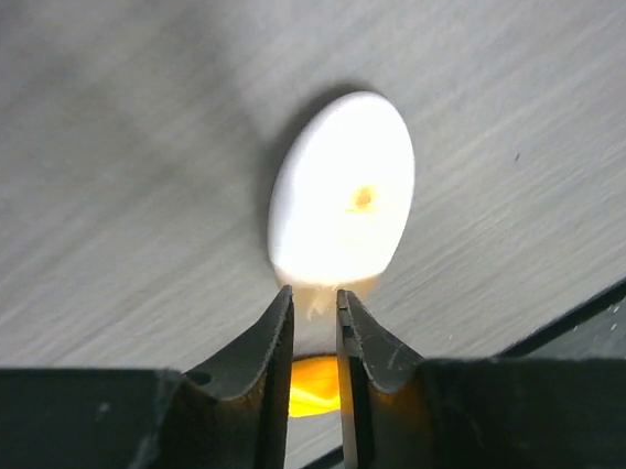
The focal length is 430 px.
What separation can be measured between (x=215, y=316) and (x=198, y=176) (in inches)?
3.19

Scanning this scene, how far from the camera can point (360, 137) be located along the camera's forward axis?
0.165m

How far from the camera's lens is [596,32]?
18.2 cm

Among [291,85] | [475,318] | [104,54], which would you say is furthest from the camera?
[475,318]

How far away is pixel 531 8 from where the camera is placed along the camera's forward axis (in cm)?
16.7

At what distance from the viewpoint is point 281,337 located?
0.101 metres

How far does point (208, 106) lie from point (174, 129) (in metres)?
0.015

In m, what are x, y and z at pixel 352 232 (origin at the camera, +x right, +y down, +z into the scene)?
(0.017, -0.001, 0.186)

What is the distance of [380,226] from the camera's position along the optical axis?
18.9cm

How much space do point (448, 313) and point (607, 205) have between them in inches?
4.64

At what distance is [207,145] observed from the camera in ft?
0.543

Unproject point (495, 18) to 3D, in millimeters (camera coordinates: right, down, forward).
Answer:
(71, -84, 166)

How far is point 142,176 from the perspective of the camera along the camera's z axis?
166mm

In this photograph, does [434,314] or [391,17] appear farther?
[434,314]

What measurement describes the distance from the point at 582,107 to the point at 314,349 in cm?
19.3

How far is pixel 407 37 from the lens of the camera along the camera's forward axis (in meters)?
0.161

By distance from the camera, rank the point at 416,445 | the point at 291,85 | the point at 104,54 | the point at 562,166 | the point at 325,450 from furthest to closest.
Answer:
the point at 325,450
the point at 562,166
the point at 291,85
the point at 104,54
the point at 416,445

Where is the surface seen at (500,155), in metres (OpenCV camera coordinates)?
(0.092, -0.039, 0.209)

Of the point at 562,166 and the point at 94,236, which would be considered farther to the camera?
the point at 562,166

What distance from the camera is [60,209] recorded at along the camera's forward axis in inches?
6.48

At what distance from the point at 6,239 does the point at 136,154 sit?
0.060 meters

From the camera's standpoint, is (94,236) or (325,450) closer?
(94,236)

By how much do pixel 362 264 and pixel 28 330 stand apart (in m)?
0.153
